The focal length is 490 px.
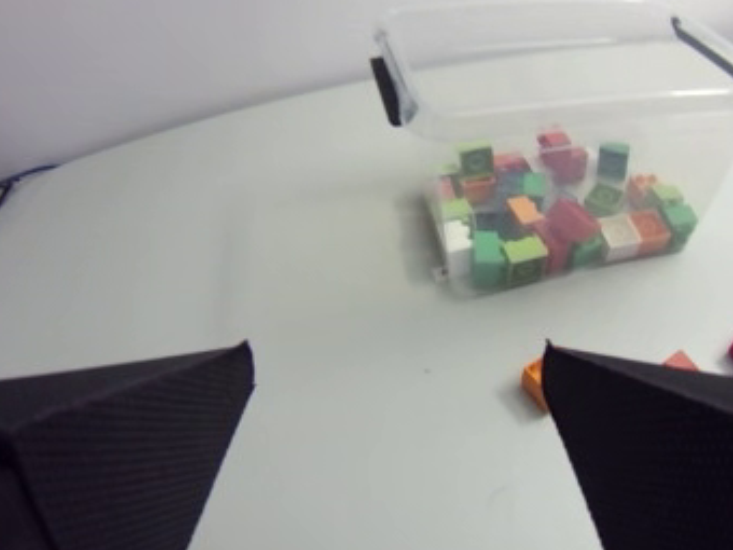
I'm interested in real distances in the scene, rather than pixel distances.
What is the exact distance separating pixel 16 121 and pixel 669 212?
0.82 m

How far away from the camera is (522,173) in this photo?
28.2 centimetres

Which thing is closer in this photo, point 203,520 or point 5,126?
point 203,520

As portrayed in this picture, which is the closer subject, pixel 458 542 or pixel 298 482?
pixel 458 542

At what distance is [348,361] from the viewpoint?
1.172 ft

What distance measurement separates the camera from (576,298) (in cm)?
36.4

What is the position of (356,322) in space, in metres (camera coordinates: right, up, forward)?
(-0.008, -0.037, 0.380)

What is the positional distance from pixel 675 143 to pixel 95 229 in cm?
57.4

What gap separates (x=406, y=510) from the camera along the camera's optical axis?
0.913ft

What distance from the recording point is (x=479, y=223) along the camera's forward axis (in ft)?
1.04

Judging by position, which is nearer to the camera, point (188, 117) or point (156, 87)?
point (156, 87)

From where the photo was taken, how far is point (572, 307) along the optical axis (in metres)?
0.36

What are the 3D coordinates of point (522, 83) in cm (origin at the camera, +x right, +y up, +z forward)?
(13.9, 17.1, 39.7)

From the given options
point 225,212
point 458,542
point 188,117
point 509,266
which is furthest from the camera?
point 188,117

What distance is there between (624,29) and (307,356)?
1.322ft

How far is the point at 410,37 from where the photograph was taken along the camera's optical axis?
363mm

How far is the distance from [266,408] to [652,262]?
339 millimetres

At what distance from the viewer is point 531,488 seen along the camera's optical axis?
0.899ft

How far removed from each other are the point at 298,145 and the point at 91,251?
0.27 meters

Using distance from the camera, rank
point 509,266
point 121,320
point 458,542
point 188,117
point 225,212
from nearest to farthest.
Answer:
point 458,542
point 509,266
point 121,320
point 225,212
point 188,117

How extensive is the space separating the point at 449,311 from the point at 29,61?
63.7 centimetres

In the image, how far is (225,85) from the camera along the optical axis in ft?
2.05

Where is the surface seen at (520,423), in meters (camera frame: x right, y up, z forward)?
(0.101, -0.101, 0.305)
